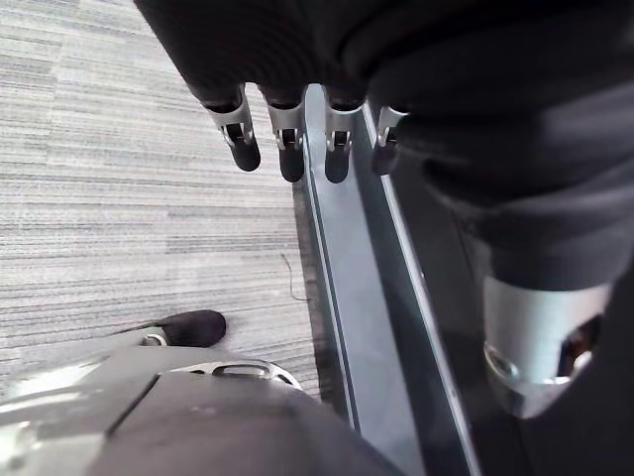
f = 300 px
Can you tell how far the spot at pixel [149, 91] is from the camera?
Answer: 0.669 m
How far does the grey floor at [99, 197] lie from the point of view of this shot?
Answer: 0.563 m
How much farther away does the spot at pixel [286, 350] sit than the spot at pixel [125, 368]?
Answer: 0.362 m
The spot at pixel [109, 412] is further than the spot at pixel [602, 64] by how much?
Answer: 0.082 m
